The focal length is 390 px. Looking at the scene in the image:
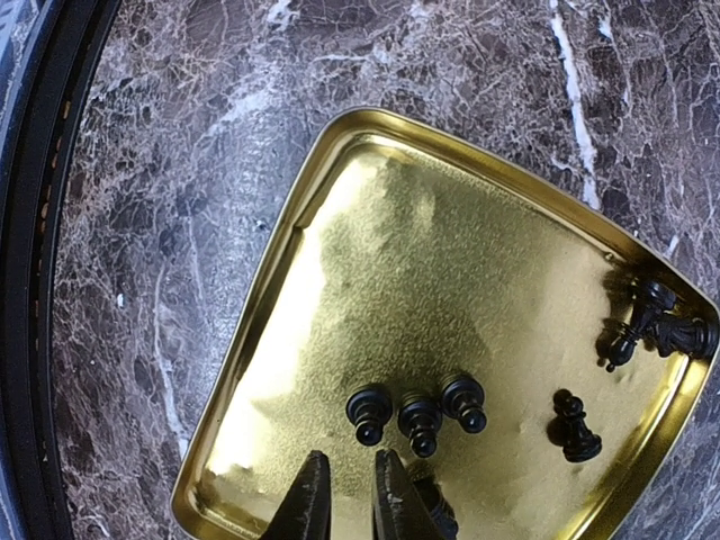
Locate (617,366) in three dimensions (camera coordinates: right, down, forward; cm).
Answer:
(9.8, 3.5, 11.5)

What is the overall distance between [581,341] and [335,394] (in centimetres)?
9.1

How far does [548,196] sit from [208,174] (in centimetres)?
11.9

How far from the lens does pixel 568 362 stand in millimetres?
123

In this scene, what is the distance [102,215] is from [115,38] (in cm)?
8.3

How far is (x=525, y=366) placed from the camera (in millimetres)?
124

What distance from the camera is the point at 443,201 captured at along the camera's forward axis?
123 mm

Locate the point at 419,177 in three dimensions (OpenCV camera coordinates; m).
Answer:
(0.023, -0.031, 0.123)

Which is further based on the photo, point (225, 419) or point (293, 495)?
point (225, 419)

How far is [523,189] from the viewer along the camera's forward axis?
4.74 inches

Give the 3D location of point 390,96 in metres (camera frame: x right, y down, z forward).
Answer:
(0.014, -0.061, 0.125)

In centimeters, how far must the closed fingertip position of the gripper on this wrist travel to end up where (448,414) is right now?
4.4

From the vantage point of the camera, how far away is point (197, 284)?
13.3cm

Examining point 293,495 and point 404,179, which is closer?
point 293,495

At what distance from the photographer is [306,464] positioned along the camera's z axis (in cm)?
8.3

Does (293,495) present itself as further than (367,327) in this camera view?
No

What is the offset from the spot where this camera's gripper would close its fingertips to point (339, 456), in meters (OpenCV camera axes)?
(-0.004, 0.016, 0.038)

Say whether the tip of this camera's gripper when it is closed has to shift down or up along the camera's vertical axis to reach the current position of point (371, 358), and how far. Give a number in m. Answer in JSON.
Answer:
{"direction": "up", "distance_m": 0.022}

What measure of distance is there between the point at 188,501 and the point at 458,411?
114 millimetres

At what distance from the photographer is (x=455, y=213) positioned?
0.404ft

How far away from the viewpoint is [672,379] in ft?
0.391

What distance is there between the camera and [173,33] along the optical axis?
0.129 meters

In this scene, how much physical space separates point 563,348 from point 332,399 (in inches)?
3.34

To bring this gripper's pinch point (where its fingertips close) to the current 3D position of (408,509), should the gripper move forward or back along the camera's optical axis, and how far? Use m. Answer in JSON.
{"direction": "back", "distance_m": 0.028}

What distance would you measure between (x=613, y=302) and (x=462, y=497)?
0.309 ft
